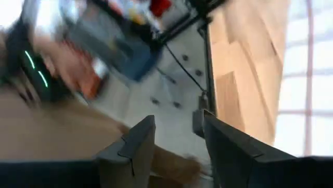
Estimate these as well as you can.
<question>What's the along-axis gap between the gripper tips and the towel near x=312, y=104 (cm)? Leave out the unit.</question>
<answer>13.3</answer>
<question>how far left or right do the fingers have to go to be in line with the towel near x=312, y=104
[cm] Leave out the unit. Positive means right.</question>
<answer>+20.9</answer>
